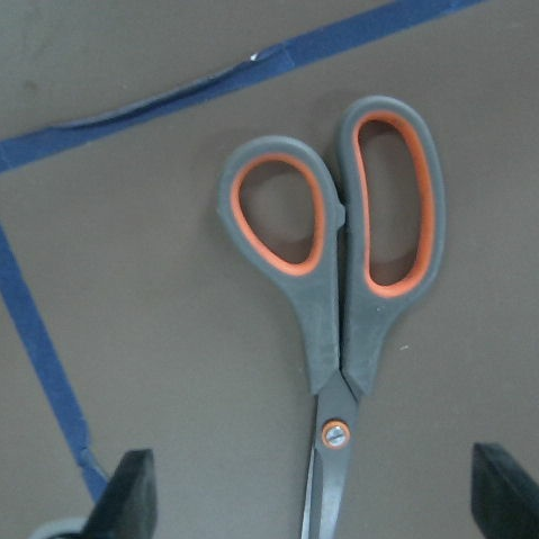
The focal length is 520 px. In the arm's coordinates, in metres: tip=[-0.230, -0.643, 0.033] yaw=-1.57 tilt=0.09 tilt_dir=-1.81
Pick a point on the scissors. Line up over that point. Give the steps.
Scissors: pixel (342, 359)
Spot straight below the gripper: (294, 410)
Offset right in the picture ≈ 0.017 m
Offset up in the picture ≈ 0.021 m
Picture right, in the arm's axes = (cos(yaw), sin(yaw)) = (cos(-1.57), sin(-1.57)) = (0.001, -1.000)
Picture up, in the arm's axes = (-sin(yaw), cos(yaw)) = (1.000, 0.001)
Move = offset right × picture right + offset up × picture up = 0.017 × (0.001, -1.000) + 0.021 × (1.000, 0.001) = (0.021, -0.017) m
Goal = tip + move = (-0.230, -0.643) + (0.021, -0.017) = (-0.209, -0.660) m
Distance to move = √(0.021² + (-0.017)²) = 0.027 m
Already lined up (within 0.02 m)? 0.027 ≥ 0.02, so no
